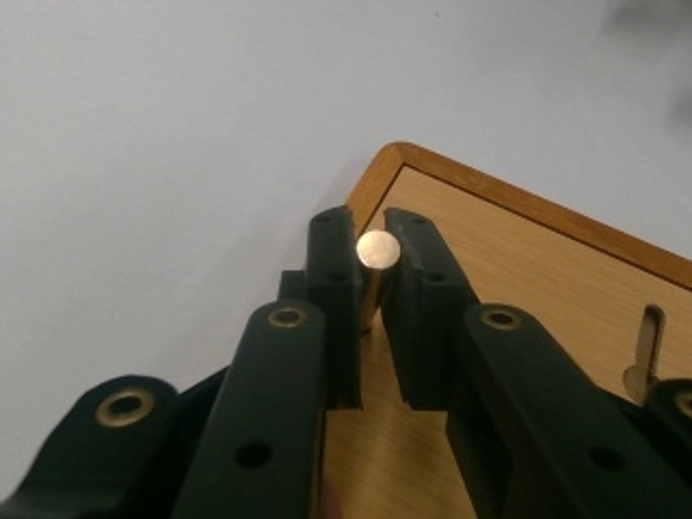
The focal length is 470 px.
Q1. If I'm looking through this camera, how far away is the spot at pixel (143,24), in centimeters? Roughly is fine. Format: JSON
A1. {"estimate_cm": 20}

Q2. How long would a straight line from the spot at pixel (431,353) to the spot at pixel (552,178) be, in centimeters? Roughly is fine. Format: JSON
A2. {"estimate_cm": 12}

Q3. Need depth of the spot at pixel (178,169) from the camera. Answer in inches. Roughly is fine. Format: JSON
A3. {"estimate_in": 6}

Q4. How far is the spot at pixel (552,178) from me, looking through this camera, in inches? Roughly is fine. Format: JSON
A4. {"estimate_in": 7}

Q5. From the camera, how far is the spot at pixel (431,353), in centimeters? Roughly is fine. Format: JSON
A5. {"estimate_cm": 8}

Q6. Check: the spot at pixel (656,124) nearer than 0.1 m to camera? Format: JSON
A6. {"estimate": false}

